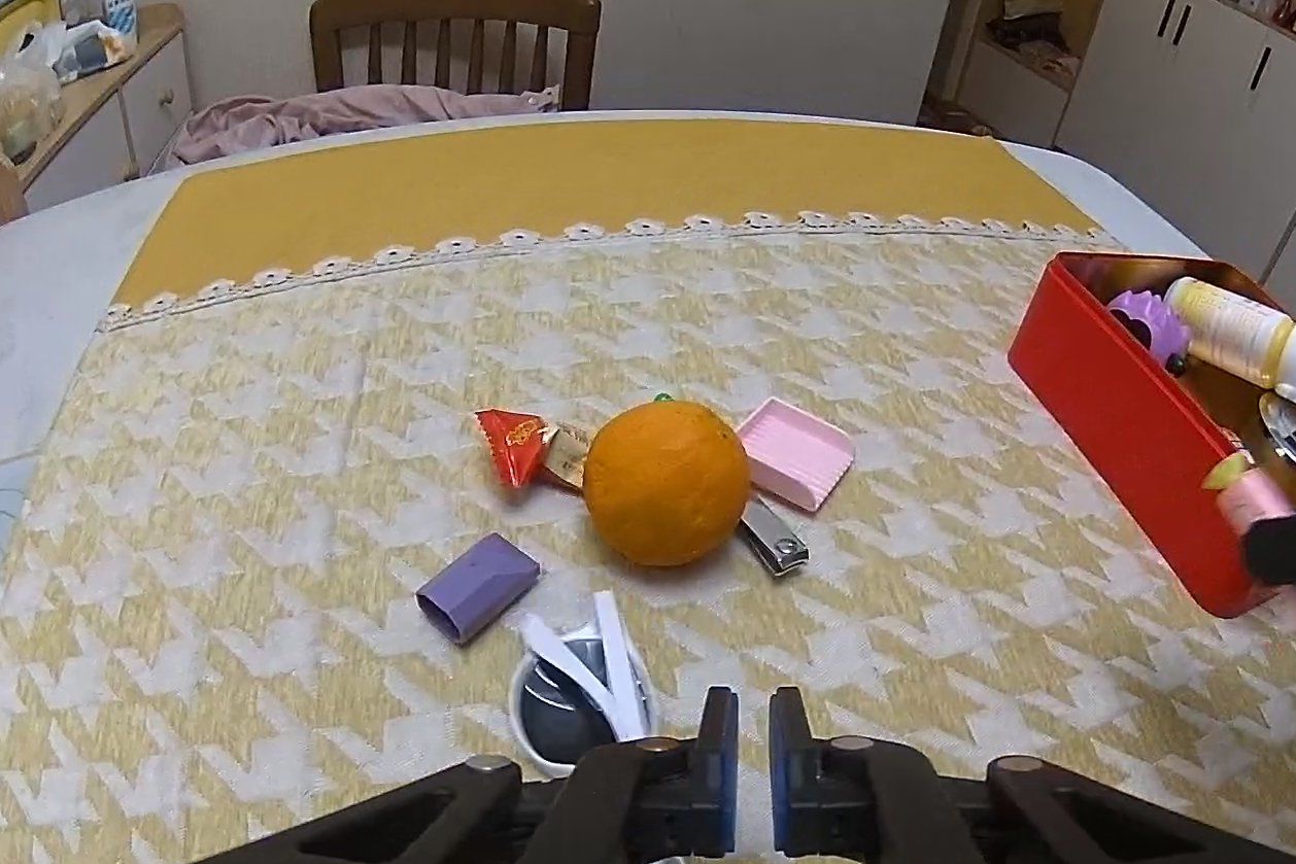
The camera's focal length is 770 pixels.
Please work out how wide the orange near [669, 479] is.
The true width of the orange near [669, 479] is 5.2 centimeters.
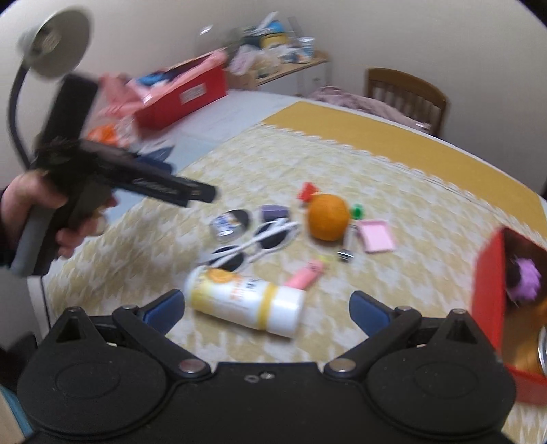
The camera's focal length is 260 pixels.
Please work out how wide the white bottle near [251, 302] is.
The true width of the white bottle near [251, 302] is 4.2 centimeters.
